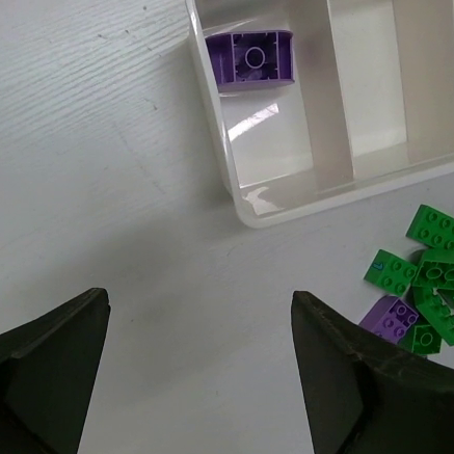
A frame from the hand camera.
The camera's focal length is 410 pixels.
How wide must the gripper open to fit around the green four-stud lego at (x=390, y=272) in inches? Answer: I'd put it at 1.5 inches.
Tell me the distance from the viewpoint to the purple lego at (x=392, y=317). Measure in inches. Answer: Maybe 14.6 inches.
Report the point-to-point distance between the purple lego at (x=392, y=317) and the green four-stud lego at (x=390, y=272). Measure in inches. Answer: 1.7 inches or so.
